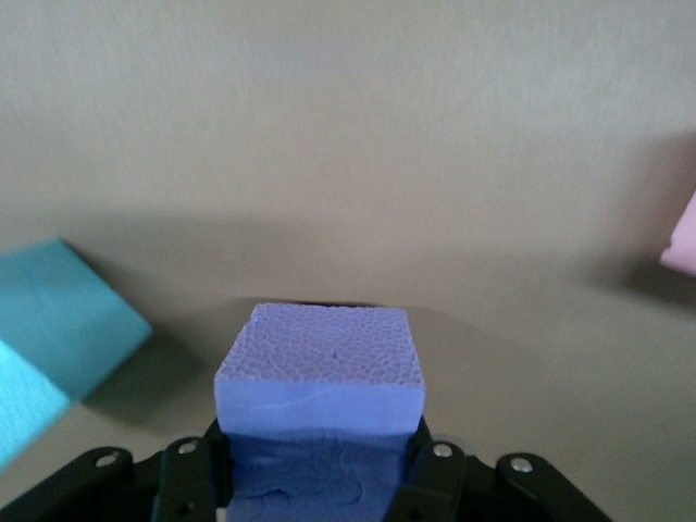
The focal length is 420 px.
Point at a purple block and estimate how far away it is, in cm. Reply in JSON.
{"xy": [320, 386], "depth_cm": 11.5}
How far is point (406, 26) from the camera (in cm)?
16.0
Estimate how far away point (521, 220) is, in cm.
17.7
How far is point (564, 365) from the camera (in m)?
0.192
